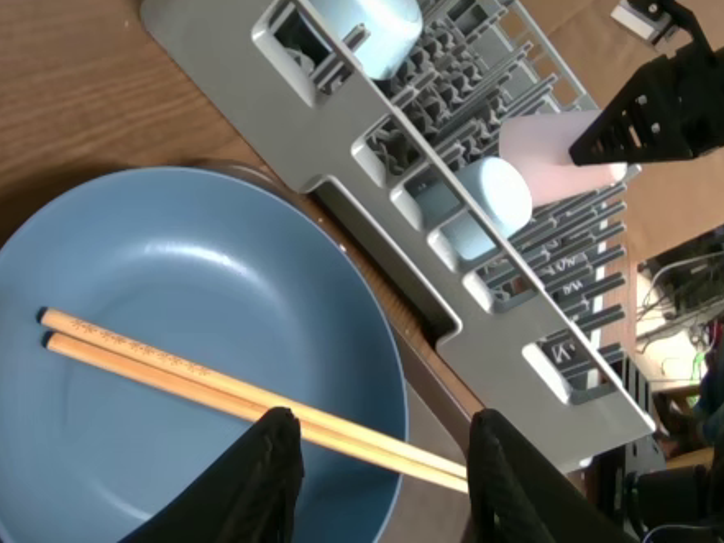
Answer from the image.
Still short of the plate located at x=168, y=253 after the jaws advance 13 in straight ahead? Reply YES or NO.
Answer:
NO
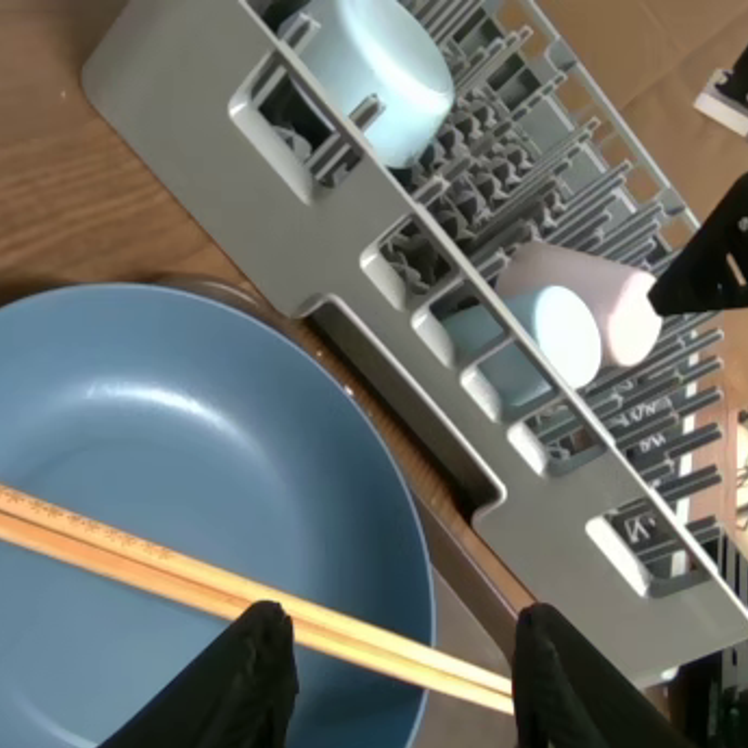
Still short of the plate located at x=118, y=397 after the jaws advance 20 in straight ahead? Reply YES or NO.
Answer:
NO
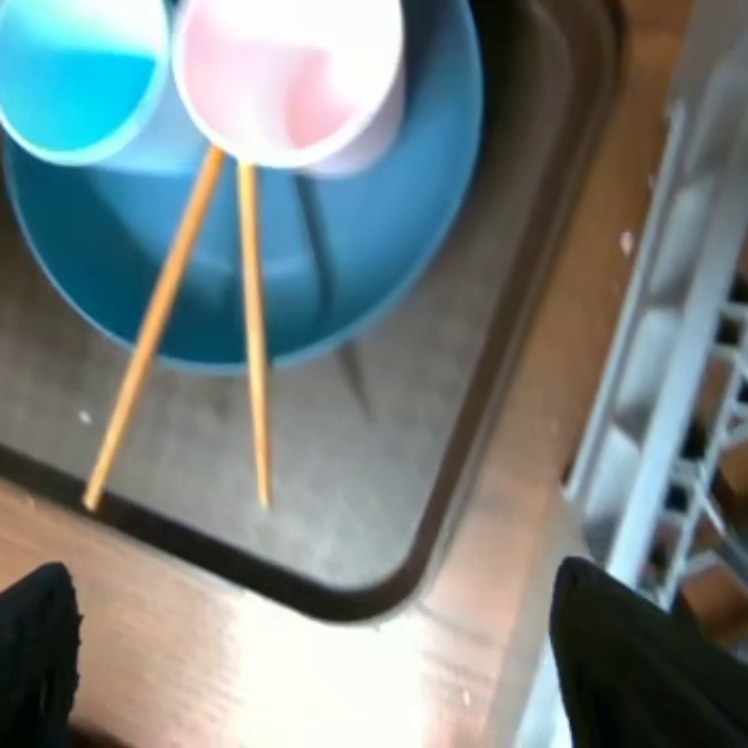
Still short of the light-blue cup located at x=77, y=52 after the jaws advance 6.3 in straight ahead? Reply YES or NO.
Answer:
YES
